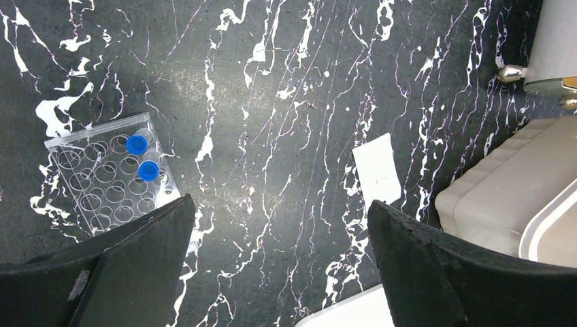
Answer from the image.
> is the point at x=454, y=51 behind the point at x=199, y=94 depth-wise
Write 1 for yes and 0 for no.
1
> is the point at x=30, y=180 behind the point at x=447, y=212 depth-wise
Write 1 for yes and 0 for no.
0
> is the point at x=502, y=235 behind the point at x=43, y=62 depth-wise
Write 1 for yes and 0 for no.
1
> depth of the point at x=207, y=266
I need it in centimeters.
32.5 cm
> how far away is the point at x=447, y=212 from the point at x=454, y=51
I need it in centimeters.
22.0 cm
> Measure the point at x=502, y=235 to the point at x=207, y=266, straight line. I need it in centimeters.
33.2 cm
